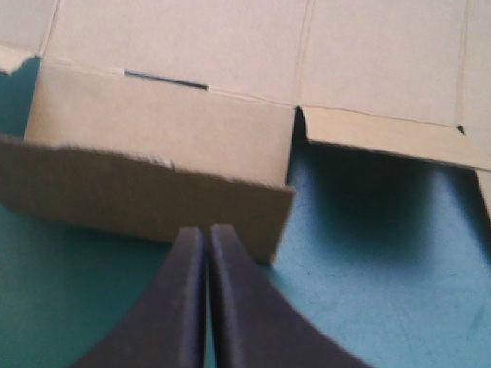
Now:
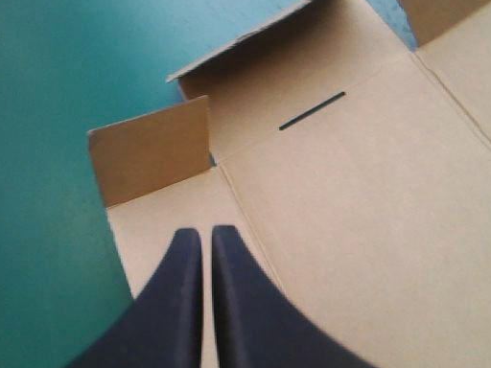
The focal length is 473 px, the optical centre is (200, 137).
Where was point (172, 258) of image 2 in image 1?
on the gripper
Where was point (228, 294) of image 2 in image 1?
on the gripper
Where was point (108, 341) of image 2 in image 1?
on the gripper
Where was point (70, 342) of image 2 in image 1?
out of view
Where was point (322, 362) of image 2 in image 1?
on the gripper
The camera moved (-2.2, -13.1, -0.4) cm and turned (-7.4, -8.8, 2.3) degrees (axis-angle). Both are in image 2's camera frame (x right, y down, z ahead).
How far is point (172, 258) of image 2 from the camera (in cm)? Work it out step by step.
Match in image 1: it moves with the camera, so can't triangulate
Depth: about 9.8 cm
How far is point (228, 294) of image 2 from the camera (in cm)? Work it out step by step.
Match in image 1: it moves with the camera, so can't triangulate
Depth: about 8.5 cm
